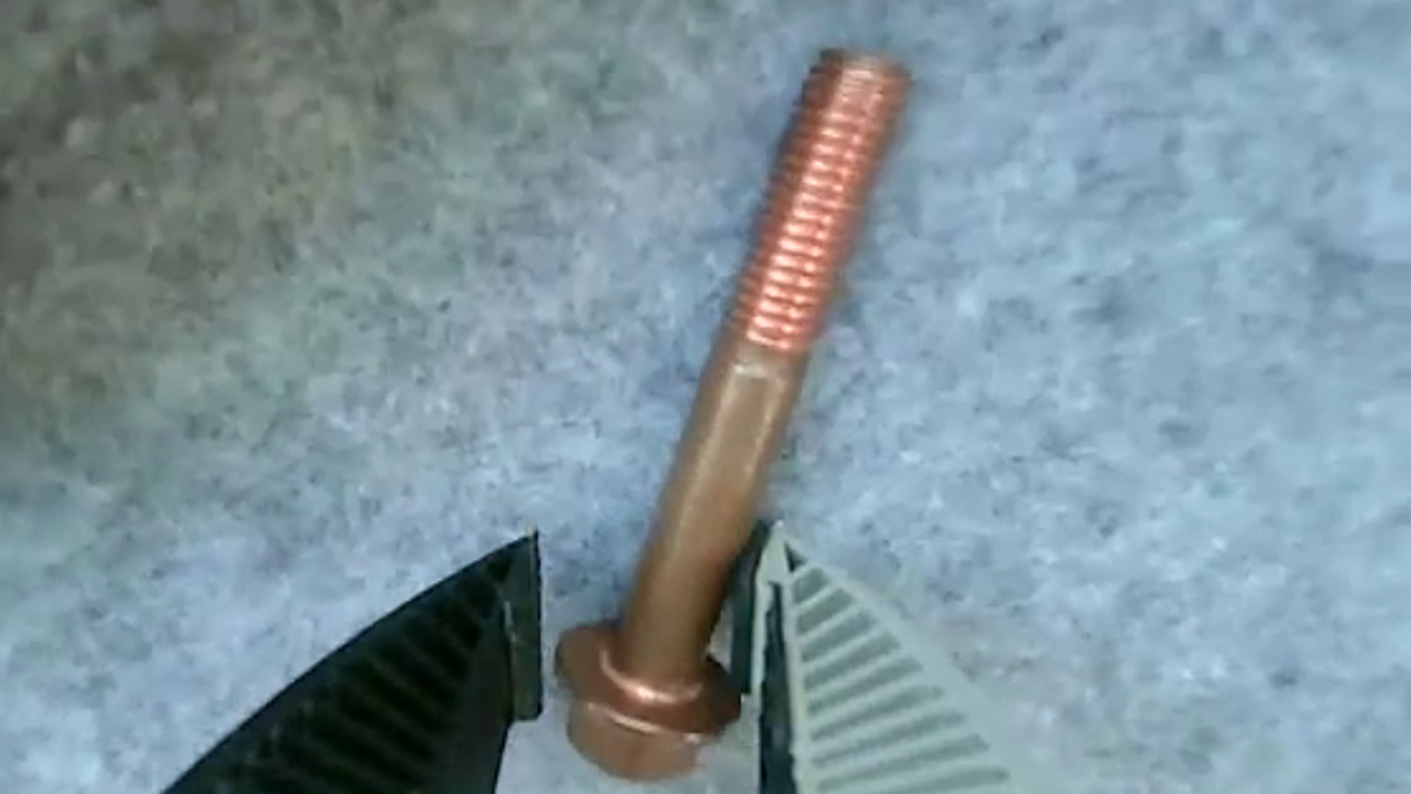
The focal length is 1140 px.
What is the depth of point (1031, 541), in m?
0.120
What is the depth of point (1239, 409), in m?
0.114
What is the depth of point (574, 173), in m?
0.107
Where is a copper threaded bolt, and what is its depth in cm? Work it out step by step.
Location: (765, 374)
Edges: (623, 775), (815, 64)
Apparent span = √((815 - 623)² + (775 - 64)²) = 736 px
Actual span ≈ 7.2 cm
Distance from the camera = focal length · actual span / apparent span = 1140 · 7.2 / 736 = 11.2 cm
